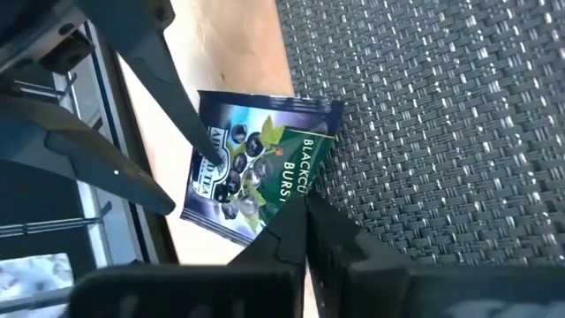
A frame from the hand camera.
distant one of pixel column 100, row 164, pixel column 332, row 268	Pixel column 100, row 164
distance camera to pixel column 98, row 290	3.7 cm
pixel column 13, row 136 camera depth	10.4 cm
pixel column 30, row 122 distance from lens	10.2 cm
